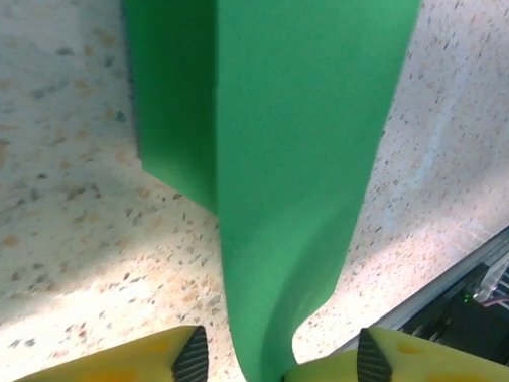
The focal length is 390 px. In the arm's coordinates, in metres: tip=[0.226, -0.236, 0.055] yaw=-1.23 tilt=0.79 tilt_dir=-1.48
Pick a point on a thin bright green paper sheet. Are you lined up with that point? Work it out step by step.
Thin bright green paper sheet: at (272, 148)
Spot straight below the gripper: (180, 250)
Gap right in the picture ≈ 0.028 m
Gap up in the picture ≈ 0.029 m
Picture right, in the arm's axes = (cos(yaw), sin(yaw)) = (cos(-1.23), sin(-1.23)) = (0.334, -0.942)
Picture up, in the arm's axes = (-sin(yaw), cos(yaw)) = (0.942, 0.334)
Move = gap right * picture right + gap up * picture up = 0.028 * (0.334, -0.942) + 0.029 * (0.942, 0.334) = (0.037, -0.017) m
Target = tip + move = (0.226, -0.236) + (0.037, -0.017) = (0.263, -0.253) m
Length of the move = sqrt(0.037^2 + (-0.017)^2) = 0.041 m
Lined up (within 0.02 m)? 0.041 >= 0.02, so no
